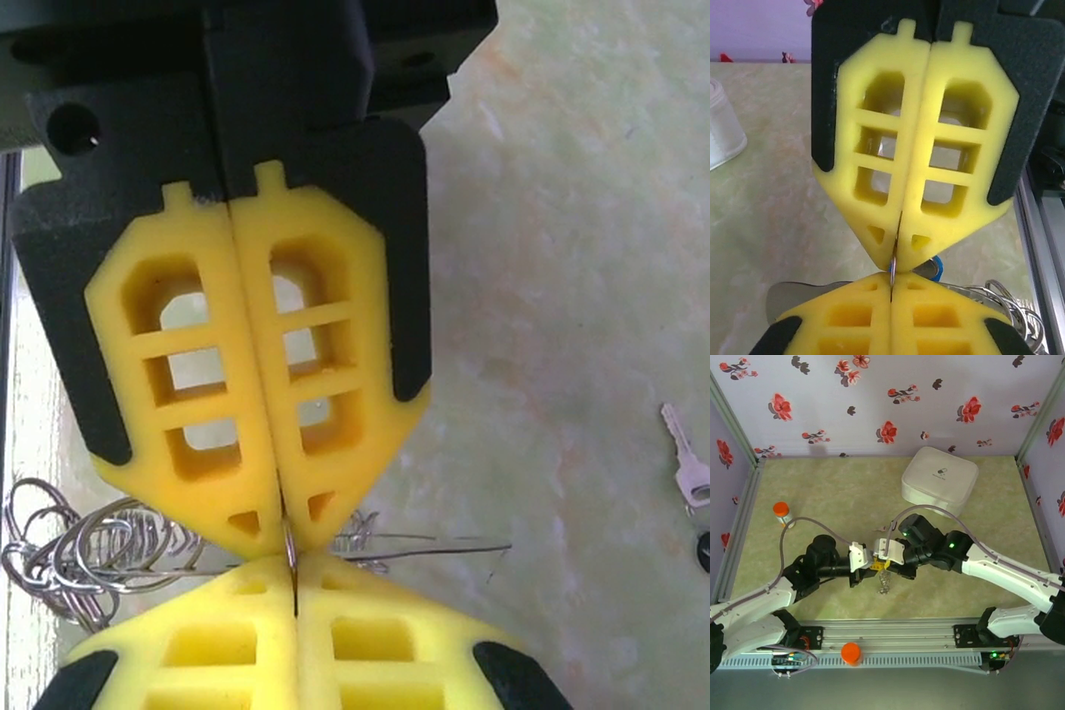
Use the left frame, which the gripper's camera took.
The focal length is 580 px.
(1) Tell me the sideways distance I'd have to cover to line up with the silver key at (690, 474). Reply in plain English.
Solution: Measured left/right from the fingertips, the silver key at (690, 474) sits 20.4 cm to the right.
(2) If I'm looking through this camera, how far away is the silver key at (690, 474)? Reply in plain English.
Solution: Measured from the camera, the silver key at (690, 474) is 29.0 cm away.
